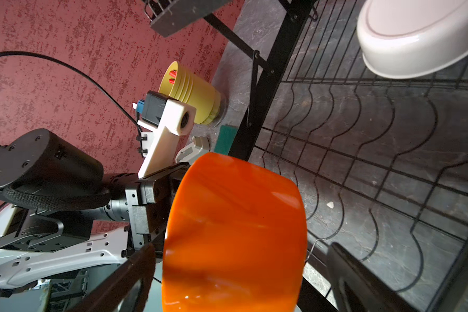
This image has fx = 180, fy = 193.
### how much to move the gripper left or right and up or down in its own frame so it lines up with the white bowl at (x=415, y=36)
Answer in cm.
right 16.4 cm; up 10.4 cm

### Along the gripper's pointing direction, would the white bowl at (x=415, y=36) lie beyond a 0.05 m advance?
yes

